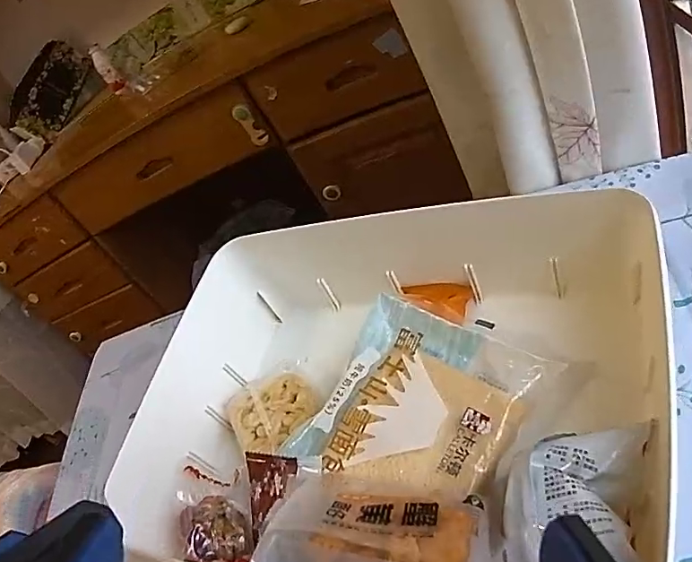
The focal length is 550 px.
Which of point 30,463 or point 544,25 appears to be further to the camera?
point 30,463

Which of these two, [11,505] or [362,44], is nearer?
[11,505]

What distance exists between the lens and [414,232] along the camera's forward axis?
369 millimetres

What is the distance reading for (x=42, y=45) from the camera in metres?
1.314

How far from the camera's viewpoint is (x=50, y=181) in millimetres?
1030

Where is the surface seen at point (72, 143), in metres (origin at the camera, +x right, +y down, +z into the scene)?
(-0.611, -0.330, 1.109)

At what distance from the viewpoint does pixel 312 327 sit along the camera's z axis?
45.3cm

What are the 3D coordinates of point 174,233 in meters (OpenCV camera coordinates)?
(-0.456, -0.135, 1.420)

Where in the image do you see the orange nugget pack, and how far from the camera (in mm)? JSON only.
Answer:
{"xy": [384, 537], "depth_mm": 221}

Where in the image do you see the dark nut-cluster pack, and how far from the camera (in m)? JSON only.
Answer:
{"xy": [215, 530], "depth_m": 0.317}

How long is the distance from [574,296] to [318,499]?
0.223 meters

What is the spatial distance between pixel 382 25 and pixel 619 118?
547mm

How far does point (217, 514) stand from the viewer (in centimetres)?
33.1

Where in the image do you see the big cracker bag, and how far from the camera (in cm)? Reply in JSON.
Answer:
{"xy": [419, 416], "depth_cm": 30.2}

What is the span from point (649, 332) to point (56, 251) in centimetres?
122.9

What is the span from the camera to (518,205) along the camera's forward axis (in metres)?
0.326

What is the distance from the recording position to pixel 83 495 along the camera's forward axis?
0.445 metres

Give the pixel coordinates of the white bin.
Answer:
[657,322]

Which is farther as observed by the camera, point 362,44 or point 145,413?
point 362,44

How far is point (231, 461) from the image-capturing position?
392 millimetres

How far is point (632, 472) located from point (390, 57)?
0.795 m
